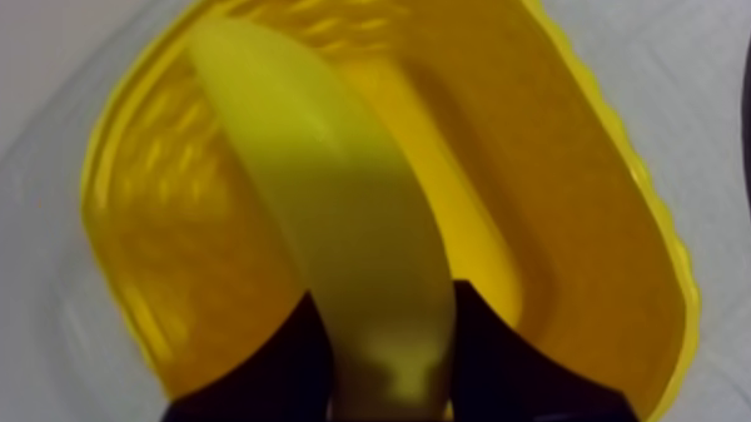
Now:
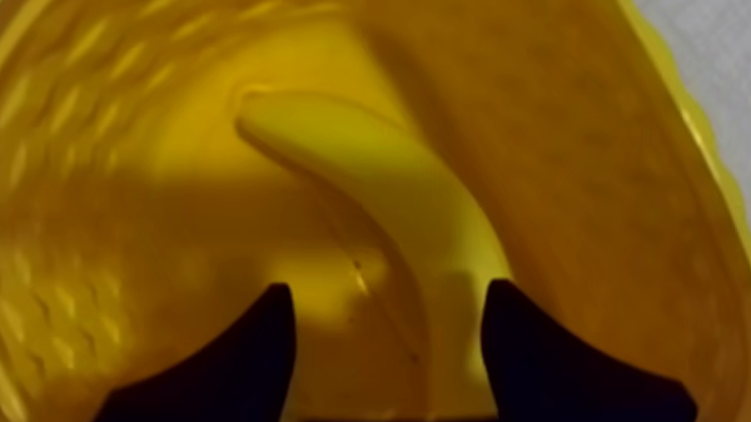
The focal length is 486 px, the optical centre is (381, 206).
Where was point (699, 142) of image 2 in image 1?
[614, 134]
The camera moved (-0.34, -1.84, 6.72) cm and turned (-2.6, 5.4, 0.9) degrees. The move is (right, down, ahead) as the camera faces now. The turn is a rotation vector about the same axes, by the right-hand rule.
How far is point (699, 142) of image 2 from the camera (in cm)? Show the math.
Same point in image 1: (614, 134)
Lens distortion: too large to triangulate
Depth: about 8.4 cm
